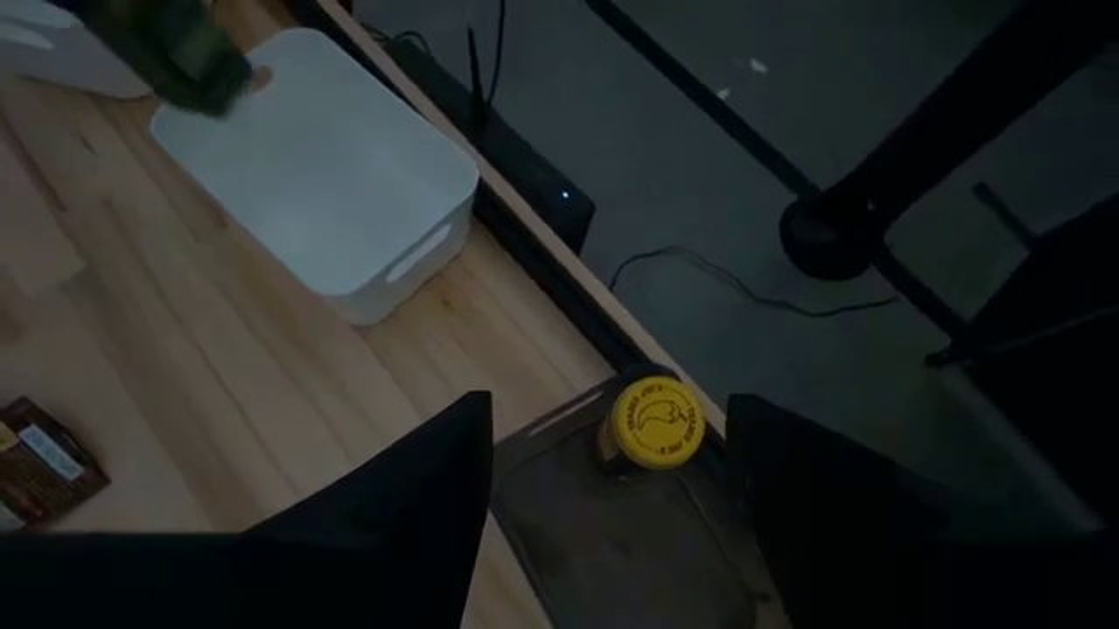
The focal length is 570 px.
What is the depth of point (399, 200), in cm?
45.8
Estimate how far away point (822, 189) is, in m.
1.540
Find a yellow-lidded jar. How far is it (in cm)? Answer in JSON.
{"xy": [654, 425], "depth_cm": 30.7}
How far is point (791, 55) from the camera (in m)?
1.710
